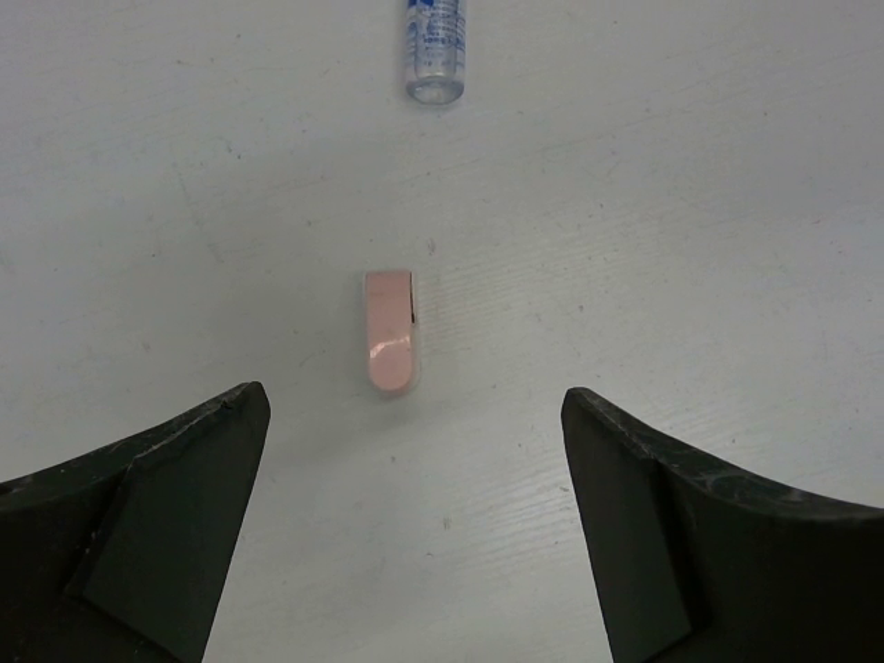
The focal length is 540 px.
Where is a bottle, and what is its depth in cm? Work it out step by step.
Position in the image: (435, 47)
Edges: (405, 53), (464, 53)
Span in the image = 464 − 405 = 59 px
Physical span ≈ 3.2 cm
Depth = focal length × physical span / span in the image = 540 × 3.2 / 59 = 29.3 cm
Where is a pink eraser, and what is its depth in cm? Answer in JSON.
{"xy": [390, 350], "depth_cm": 26.0}
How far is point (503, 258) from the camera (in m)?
0.30
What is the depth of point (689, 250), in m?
0.30
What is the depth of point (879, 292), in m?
0.30
